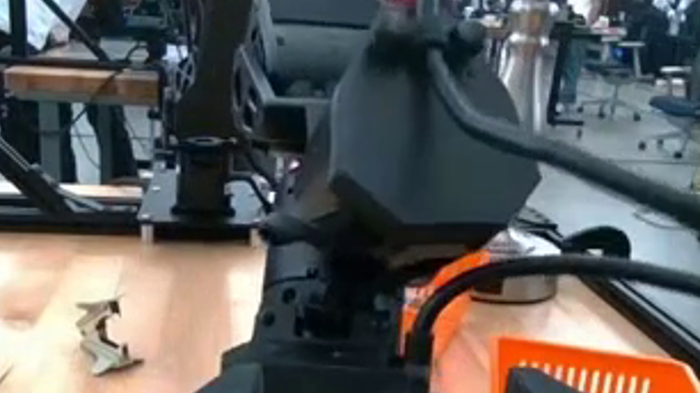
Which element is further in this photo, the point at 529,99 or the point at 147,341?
the point at 529,99

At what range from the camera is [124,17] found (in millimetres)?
2160

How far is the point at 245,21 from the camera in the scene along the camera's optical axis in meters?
0.605

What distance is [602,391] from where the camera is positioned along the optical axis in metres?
0.434

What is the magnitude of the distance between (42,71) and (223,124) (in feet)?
4.788

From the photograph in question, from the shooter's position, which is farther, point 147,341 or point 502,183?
point 147,341

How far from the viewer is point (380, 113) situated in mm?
211

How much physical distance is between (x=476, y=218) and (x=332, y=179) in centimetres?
4.1

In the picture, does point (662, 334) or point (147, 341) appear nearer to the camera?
point (147, 341)

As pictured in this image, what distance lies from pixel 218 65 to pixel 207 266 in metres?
0.176

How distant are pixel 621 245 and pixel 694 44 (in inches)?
160.76

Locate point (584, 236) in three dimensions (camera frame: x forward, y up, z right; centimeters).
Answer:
(73.3, -4.0, 22.7)

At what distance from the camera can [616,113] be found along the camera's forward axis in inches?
183.17

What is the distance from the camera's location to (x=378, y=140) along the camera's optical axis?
208mm

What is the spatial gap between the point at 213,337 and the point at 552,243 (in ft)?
1.150

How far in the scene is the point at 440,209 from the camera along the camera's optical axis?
0.204 meters

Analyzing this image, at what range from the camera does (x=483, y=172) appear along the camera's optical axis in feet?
0.687

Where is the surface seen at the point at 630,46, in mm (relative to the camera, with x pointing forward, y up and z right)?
(4556, 868, 1641)

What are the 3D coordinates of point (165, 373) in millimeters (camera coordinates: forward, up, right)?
(474, -116, -121)

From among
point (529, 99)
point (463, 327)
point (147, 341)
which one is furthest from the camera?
point (529, 99)

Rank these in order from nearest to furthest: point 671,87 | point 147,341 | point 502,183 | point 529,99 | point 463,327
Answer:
point 502,183, point 147,341, point 463,327, point 529,99, point 671,87

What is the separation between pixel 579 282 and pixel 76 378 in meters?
0.464

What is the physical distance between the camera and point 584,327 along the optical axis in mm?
604
